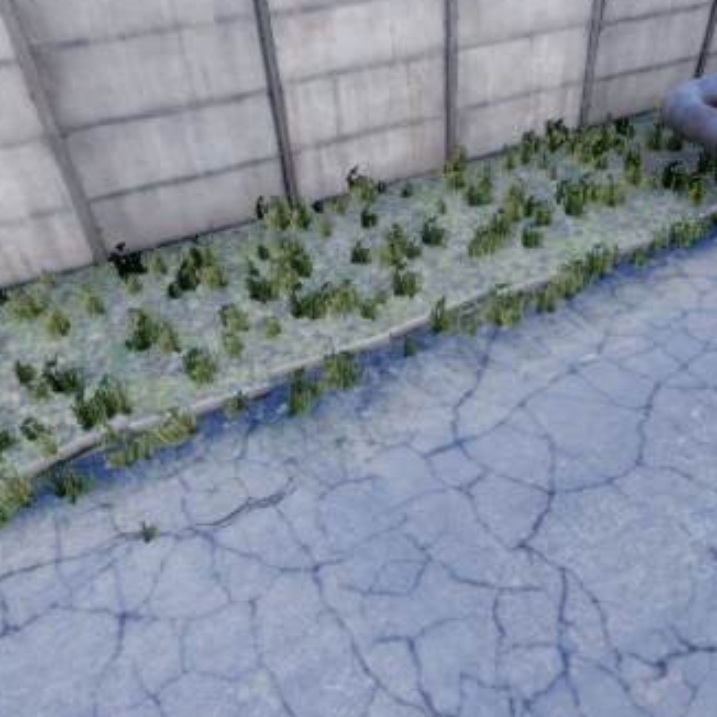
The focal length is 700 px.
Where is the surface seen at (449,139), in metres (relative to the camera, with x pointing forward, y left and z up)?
(11.87, -1.59, 3.66)

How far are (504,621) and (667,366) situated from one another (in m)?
3.87

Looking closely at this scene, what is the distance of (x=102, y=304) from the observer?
9647 mm

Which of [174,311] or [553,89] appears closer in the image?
[174,311]

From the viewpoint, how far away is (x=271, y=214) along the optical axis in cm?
1080

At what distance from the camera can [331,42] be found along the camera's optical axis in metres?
10.2

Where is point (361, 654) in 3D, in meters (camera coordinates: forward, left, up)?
(5.54, -0.05, -2.36)

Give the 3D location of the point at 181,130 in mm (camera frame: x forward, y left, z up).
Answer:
(10024, 2314, 3056)

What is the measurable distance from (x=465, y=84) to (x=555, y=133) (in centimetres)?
216

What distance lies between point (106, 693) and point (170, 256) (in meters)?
6.50

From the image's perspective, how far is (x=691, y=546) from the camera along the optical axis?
234 inches

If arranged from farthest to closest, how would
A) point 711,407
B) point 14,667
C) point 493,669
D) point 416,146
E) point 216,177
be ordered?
point 416,146 > point 216,177 > point 711,407 > point 14,667 > point 493,669

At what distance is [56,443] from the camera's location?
777 centimetres

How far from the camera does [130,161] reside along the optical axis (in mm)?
9965

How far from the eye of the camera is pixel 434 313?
332 inches

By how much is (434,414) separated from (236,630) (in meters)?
2.99

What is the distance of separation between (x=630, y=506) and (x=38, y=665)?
5.20 m

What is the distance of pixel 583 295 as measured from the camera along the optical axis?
9026mm

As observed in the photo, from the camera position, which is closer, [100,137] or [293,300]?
[293,300]

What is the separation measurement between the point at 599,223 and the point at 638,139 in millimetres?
3360

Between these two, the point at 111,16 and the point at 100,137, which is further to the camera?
the point at 100,137

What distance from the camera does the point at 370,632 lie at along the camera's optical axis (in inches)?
223

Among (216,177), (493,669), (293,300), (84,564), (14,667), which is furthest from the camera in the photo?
(216,177)
